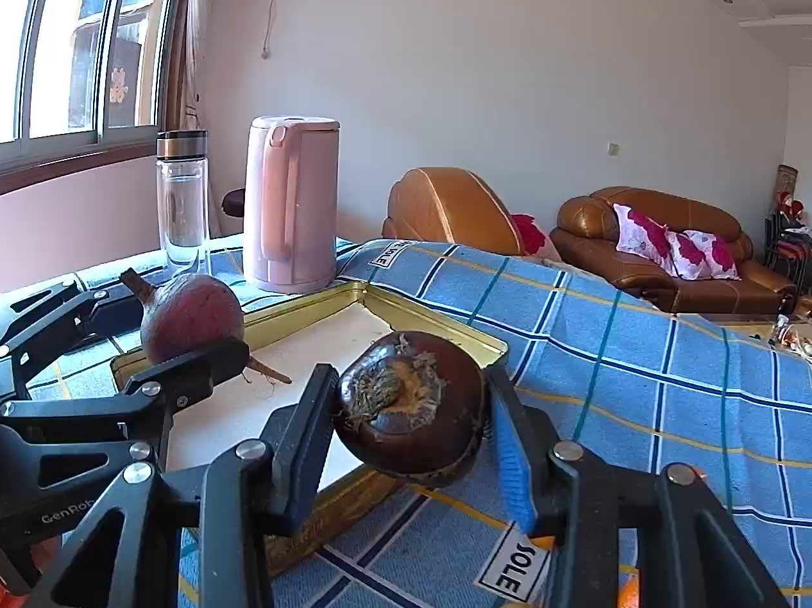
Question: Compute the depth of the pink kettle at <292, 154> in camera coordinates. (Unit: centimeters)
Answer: 41.9

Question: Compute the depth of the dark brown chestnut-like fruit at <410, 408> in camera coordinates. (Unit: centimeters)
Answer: 9.6

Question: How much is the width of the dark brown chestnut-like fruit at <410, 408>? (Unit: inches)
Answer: 1.6

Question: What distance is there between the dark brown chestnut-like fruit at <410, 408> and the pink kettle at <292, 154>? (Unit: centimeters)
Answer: 38.7

